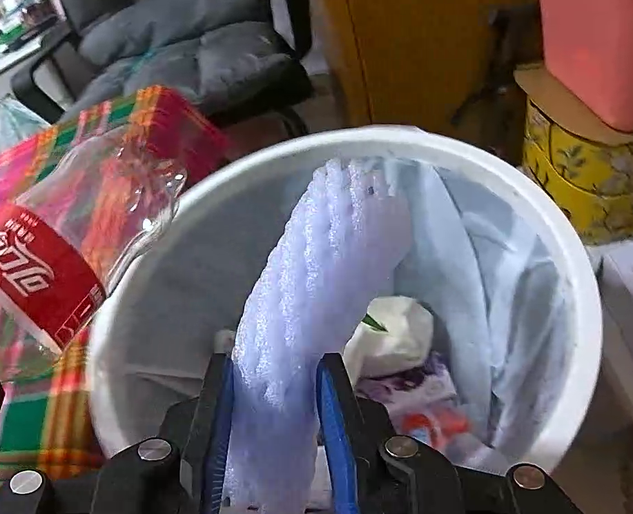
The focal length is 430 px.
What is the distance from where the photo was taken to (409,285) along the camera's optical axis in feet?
0.97

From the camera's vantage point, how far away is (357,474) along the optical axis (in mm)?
73

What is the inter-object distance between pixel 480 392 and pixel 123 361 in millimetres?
229

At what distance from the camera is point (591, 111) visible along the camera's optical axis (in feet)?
1.31

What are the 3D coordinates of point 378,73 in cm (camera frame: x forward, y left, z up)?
(52.4, -8.7, 24.2)

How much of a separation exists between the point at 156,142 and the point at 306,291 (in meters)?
0.30

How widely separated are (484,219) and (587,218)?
0.33 metres

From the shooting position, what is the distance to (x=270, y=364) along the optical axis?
0.361 feet

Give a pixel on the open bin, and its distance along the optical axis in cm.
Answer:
(576, 248), 16.8 cm

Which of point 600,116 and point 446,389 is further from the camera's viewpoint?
point 600,116

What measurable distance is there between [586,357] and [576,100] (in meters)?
0.42

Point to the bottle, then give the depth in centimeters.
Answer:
(51, 268), 13.0 centimeters

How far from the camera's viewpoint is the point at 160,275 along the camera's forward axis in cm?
23.6

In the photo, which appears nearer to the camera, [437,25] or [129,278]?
[129,278]

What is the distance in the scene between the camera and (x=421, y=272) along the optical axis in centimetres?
28.8

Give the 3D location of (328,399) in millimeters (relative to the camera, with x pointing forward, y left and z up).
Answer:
(100, -4, -35)

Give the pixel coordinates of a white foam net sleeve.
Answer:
(313, 282)

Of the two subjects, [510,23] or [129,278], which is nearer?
[129,278]

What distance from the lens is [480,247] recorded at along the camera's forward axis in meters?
0.25

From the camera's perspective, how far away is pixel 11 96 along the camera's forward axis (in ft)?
2.52
